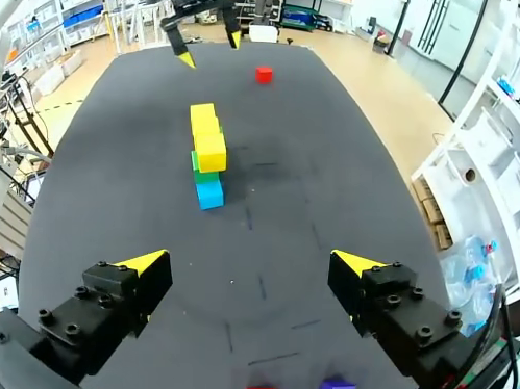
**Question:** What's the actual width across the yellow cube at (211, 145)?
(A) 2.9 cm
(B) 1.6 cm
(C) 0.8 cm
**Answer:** (A)

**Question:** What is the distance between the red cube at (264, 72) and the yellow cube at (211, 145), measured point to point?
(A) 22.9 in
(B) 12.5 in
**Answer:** (B)

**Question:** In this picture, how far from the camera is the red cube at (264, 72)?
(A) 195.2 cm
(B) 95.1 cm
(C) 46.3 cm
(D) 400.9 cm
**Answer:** (C)

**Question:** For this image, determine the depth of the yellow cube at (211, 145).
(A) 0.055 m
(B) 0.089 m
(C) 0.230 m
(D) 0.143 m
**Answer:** (C)

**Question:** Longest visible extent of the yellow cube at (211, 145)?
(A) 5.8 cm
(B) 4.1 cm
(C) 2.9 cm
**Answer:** (B)

